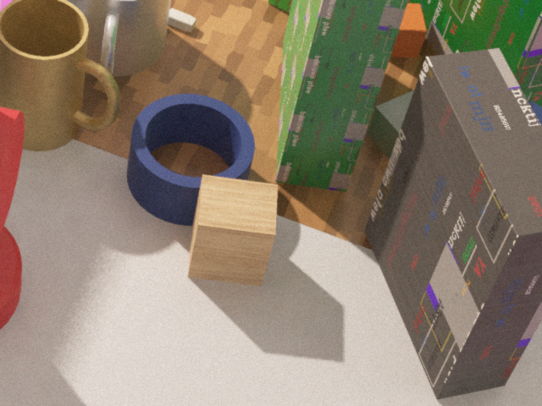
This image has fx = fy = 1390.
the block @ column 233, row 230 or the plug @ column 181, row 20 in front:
The block.
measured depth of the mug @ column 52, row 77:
1053 mm.
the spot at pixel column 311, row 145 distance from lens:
1100 mm.
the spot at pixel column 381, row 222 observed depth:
1083 mm.
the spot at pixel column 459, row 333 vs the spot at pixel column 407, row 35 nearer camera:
The spot at pixel column 459, row 333.
